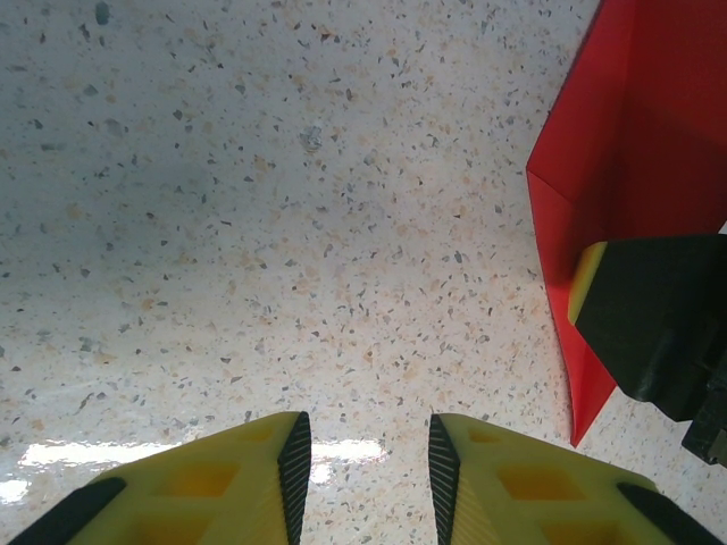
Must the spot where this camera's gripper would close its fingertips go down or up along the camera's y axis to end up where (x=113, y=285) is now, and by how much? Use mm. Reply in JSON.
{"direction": "up", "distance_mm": 30}

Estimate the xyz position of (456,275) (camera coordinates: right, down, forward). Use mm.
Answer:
(37, 1, 175)

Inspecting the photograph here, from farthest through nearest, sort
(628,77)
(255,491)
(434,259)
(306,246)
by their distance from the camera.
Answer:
(628,77)
(434,259)
(306,246)
(255,491)

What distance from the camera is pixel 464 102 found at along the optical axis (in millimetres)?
165

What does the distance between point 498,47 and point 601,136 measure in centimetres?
6.8

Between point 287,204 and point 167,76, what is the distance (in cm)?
4.9

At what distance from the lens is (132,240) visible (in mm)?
126

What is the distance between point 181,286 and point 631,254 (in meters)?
0.151

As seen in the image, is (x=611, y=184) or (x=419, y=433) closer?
(x=419, y=433)

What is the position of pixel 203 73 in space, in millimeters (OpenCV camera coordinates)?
(-46, -58, 127)

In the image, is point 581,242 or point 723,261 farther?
point 581,242

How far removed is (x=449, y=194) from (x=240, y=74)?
8.4 centimetres

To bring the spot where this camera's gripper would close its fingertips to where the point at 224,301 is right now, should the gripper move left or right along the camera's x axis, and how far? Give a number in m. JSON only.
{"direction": "left", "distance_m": 0.045}

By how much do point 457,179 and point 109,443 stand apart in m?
0.147

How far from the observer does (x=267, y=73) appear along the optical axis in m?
0.134

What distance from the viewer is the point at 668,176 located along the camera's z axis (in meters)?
0.186

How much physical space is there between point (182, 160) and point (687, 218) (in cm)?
19.4

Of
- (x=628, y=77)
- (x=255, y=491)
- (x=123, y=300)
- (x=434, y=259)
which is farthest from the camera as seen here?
(x=628, y=77)

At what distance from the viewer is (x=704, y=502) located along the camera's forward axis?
0.944 feet

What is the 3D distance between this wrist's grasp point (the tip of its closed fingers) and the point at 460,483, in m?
0.031

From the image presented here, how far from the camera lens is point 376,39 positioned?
147 mm

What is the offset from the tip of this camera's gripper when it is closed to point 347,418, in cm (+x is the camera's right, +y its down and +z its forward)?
(-0.7, 2.0, 7.2)

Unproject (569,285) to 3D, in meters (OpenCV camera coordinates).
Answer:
(0.095, 0.006, 0.202)

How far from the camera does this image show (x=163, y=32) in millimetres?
121

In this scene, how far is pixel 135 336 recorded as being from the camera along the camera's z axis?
13.1 cm

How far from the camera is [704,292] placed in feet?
0.447

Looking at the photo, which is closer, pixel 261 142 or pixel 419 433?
pixel 261 142
